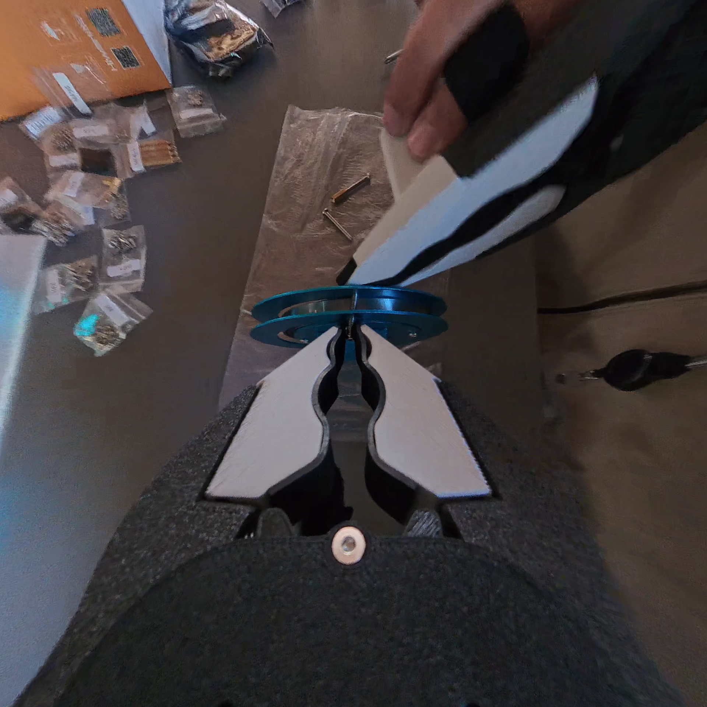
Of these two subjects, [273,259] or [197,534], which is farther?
[273,259]

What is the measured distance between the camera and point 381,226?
0.118m

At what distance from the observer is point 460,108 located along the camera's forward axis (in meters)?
0.100

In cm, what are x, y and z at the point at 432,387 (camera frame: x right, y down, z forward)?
(2.5, 1.1, 9.3)

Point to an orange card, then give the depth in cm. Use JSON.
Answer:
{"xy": [76, 50], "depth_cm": 25.4}

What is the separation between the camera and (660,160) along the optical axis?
21.2cm

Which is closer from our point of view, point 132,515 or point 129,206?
point 132,515

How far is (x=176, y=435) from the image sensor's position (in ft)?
0.783

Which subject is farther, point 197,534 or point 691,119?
point 691,119

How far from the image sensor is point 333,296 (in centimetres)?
14.3

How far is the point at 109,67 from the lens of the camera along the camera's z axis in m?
0.269

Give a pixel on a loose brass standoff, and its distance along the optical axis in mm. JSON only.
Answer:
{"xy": [350, 189], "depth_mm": 273}

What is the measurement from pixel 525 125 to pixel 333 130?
265mm

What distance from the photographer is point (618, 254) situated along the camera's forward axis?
238mm

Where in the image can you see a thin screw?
(348, 328)

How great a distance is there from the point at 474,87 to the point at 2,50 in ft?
1.304

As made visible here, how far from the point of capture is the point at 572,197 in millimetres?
134

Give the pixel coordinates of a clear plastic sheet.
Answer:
[306, 172]

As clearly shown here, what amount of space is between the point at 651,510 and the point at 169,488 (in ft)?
0.940

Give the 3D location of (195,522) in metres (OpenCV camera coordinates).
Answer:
(-0.031, 0.033, 0.058)

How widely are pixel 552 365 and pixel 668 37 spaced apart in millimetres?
237
